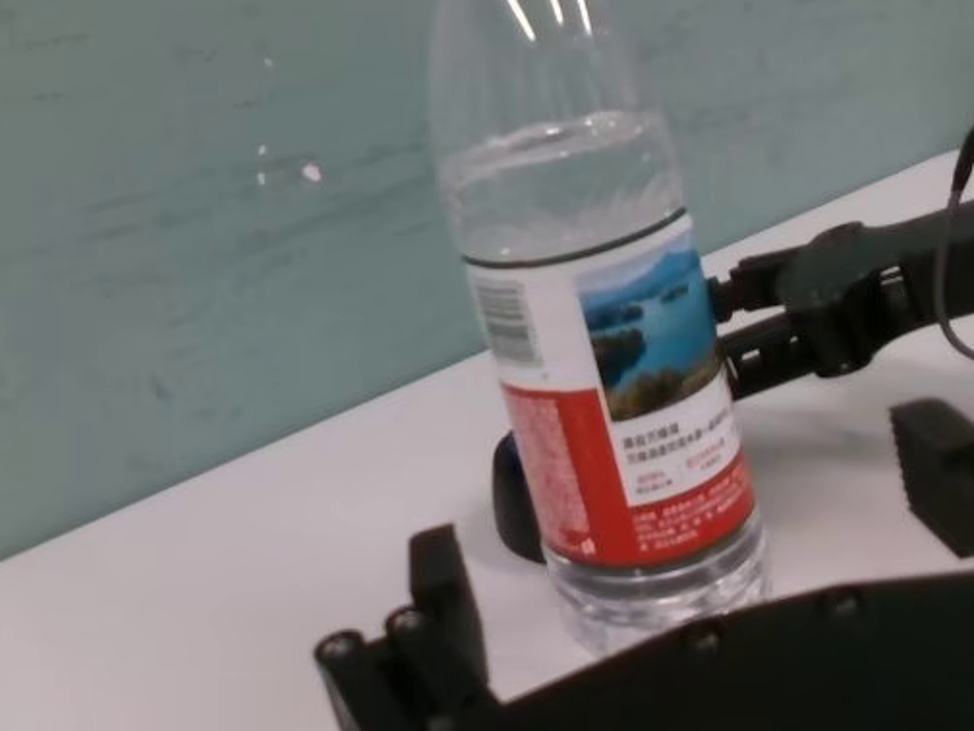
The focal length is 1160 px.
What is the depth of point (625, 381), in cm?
29.8
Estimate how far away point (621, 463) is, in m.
0.305
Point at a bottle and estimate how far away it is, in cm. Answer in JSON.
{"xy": [561, 184], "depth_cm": 28.8}
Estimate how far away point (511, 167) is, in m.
0.293
